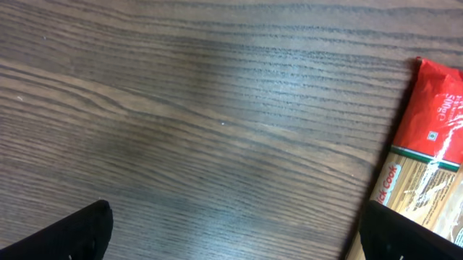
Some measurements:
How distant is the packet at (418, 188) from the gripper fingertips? 6.0 in
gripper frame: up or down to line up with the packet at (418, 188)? down
